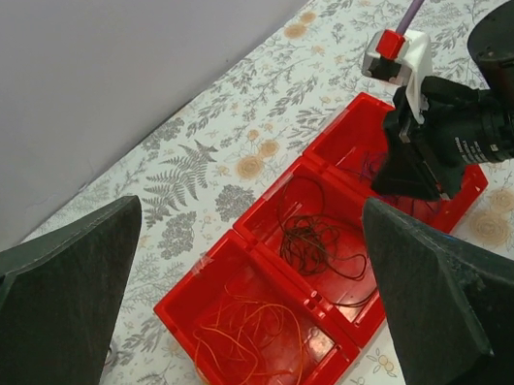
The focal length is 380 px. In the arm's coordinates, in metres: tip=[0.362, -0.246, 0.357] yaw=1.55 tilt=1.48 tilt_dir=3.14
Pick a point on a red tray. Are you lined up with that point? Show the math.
Red tray: pixel (234, 271)
Where the gripper would land if it went straight down: (315, 340)
Error right in the image ≈ -0.091 m
Error up in the image ≈ 0.079 m
Image right, in the arm's axes = (cos(yaw), sin(yaw)) = (cos(1.55), sin(1.55)) = (0.021, 1.000)
Image up, in the arm's axes = (-sin(yaw), cos(yaw)) = (-1.000, 0.021)
Move = error right × image right + error up × image up = -0.091 × (0.021, 1.000) + 0.079 × (-1.000, 0.021) = (-0.081, -0.089) m
Goal = tip + move = (0.362, -0.246) + (-0.081, -0.089) = (0.281, -0.335) m
Distance to move = √((-0.081)² + (-0.089)²) = 0.120 m
Lined up (within 0.02 m)? 0.120 ≥ 0.02, so no
